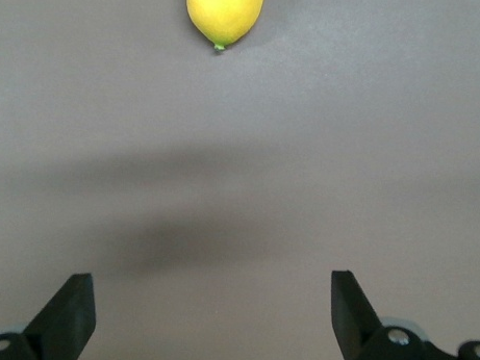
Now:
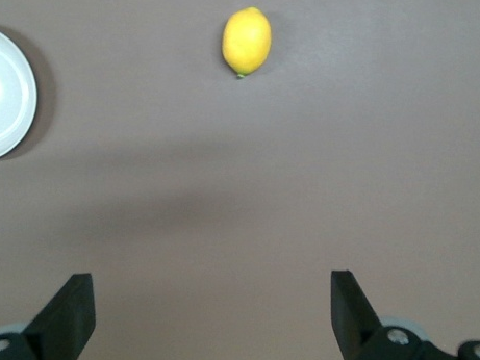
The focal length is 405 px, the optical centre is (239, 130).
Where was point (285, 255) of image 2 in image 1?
[300, 329]
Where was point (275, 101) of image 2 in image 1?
[275, 87]
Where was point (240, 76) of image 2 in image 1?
[218, 48]
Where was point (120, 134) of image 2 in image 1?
[34, 147]
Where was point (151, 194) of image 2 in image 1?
[86, 239]
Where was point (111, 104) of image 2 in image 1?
[19, 101]
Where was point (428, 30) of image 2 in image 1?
out of view
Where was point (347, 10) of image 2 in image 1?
out of view
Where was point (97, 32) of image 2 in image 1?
out of view
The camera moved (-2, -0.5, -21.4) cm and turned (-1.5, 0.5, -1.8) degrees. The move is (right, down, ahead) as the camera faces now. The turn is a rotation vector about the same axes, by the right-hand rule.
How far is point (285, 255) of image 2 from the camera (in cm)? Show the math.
In image 1: (300, 329)
Lens distortion: small
Corrected for the turn = (300, 329) rotated by (1.5, -0.5, 1.8) degrees = (290, 318)
Shift in y = 318 - 255 = 63 px
Pixels from centre = 318 - 130 = 188 px
Depth = (focal length * move down - pixels from centre * move ahead) / shift = (405 * (-0.5) - 188 * (-21.4)) / 63 = (-202.5 - (-4023.2)) / 63 = 3820.7 / 63 = 60.6 cm
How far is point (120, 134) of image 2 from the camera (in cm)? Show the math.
In image 1: (34, 147)
Lens distortion: small
Corrected for the turn = (34, 147) rotated by (1.5, -0.5, 1.8) degrees = (29, 130)
Shift in x = 29 - 120 = -91 px
Pixels from centre = 29 - 239 = -210 px
Depth = (focal length * move right - pixels from centre * move ahead) / shift = (405 * (-2) - (-210) * (-21.4)) / (-91) = (-810 - 4494) / (-91) = -5304 / (-91) = 58.3 cm
